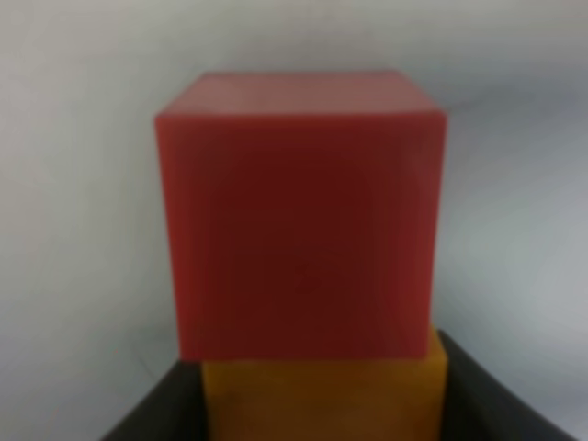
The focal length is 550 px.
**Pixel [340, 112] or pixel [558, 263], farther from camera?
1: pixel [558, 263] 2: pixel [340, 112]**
1

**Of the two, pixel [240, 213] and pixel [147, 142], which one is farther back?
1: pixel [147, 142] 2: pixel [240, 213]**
1

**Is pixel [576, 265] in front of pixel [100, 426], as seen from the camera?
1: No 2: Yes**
1

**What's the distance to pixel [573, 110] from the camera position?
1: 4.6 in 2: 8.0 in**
1

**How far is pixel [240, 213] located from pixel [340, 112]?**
0.8 in

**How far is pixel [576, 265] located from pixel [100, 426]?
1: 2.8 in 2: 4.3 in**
2

